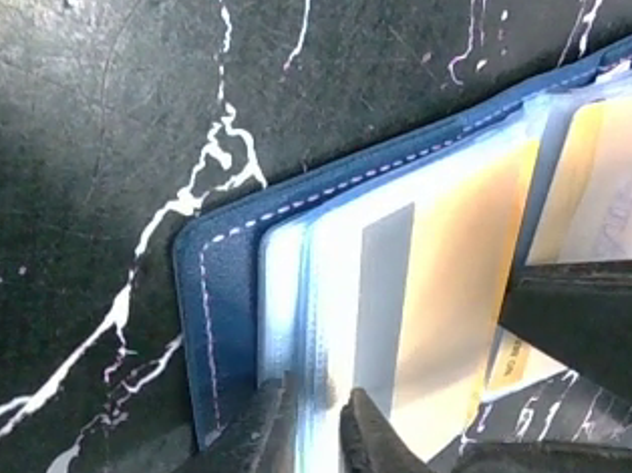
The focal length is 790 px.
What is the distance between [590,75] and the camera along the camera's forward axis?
0.168 metres

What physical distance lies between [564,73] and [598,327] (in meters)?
0.057

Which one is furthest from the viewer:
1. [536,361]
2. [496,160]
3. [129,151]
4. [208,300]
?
[536,361]

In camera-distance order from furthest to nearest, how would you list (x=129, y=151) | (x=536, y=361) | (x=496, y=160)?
(x=536, y=361) → (x=496, y=160) → (x=129, y=151)

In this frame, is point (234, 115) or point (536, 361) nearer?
point (234, 115)

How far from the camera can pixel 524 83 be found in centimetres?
15.7

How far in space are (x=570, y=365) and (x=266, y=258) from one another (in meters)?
0.097

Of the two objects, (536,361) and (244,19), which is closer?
(244,19)

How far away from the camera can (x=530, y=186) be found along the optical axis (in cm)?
16.4

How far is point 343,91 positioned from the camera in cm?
12.6

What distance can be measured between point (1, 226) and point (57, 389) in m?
0.032

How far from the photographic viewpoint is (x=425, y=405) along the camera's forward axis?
182 millimetres

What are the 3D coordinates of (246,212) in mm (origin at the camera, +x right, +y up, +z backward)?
(-11, 4, -122)

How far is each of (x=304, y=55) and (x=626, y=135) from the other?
0.091 meters

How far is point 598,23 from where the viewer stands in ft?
0.543

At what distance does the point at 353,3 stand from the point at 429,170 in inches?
1.33

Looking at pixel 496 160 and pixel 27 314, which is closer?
pixel 27 314

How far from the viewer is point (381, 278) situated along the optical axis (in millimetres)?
143

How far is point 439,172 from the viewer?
14.0 cm

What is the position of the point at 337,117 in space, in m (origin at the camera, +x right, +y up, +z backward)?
(0.003, 0.019, -0.128)

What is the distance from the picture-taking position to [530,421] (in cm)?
27.9

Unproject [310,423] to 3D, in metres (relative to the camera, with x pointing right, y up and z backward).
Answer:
(-0.001, -0.037, -0.152)

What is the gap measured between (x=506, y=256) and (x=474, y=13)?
5.6 cm
